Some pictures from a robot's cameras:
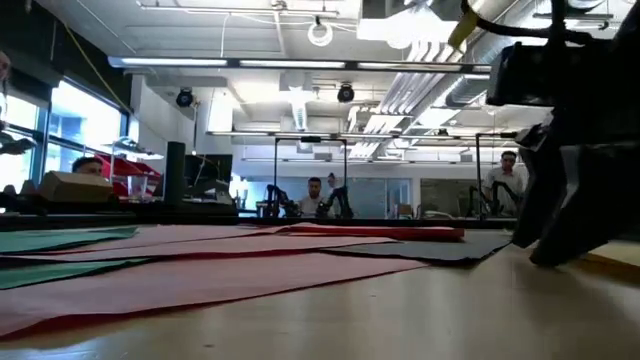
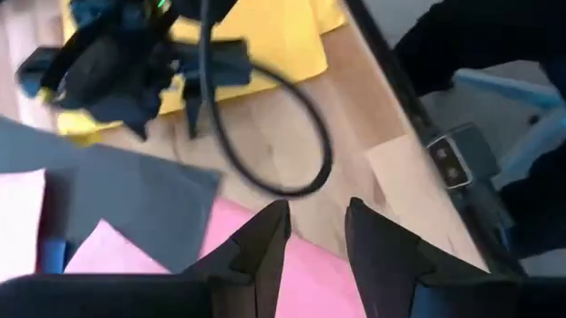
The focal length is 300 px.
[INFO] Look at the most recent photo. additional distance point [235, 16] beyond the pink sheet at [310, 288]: 67 mm
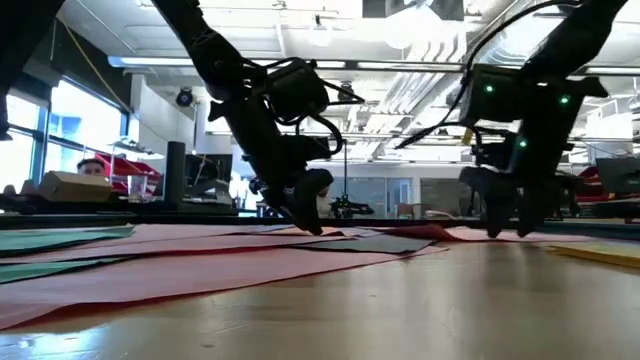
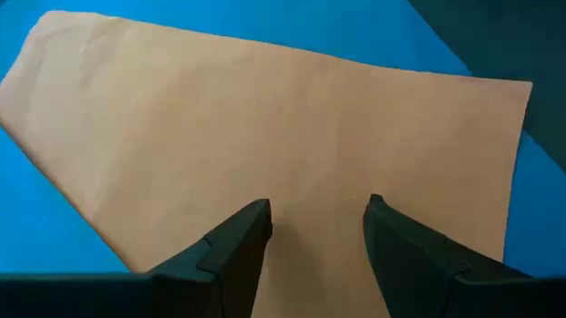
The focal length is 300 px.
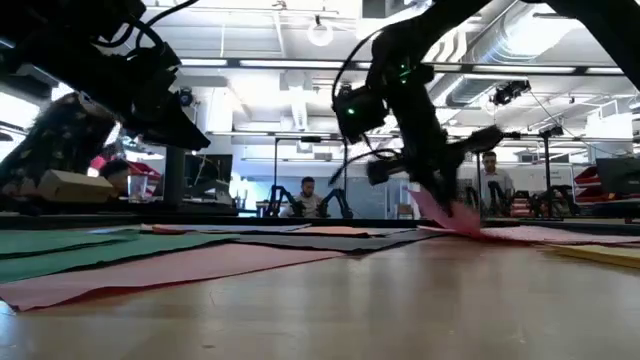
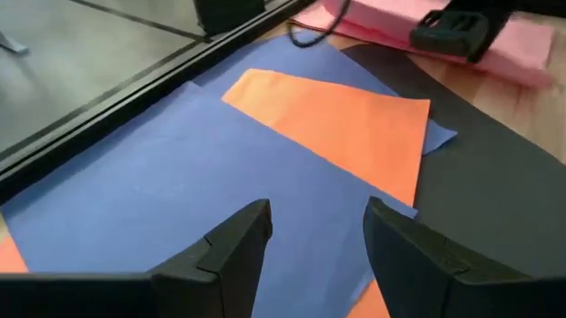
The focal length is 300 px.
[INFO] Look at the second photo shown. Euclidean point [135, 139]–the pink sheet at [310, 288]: 244 mm
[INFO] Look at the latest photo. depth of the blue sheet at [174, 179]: 285 mm
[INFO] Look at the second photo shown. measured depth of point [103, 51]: 201 mm
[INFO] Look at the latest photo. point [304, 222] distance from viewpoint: 243 mm
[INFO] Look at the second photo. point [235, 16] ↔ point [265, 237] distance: 328 mm
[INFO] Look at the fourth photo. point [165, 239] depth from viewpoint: 124 mm
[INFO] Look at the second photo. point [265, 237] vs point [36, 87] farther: point [36, 87]
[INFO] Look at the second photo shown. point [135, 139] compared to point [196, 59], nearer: point [196, 59]
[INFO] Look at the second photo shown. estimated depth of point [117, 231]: 307 mm
